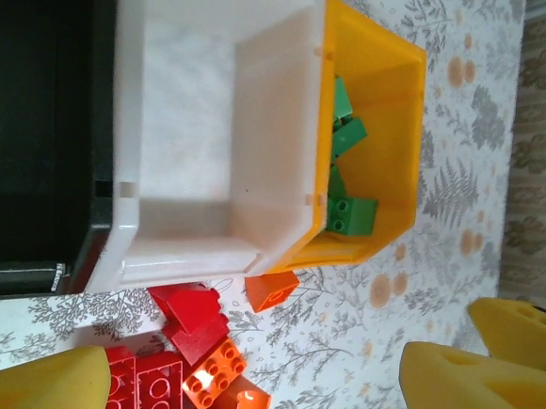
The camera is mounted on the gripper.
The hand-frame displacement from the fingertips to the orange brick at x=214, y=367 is 0.027 m left, 0.135 m down and 0.123 m forward.
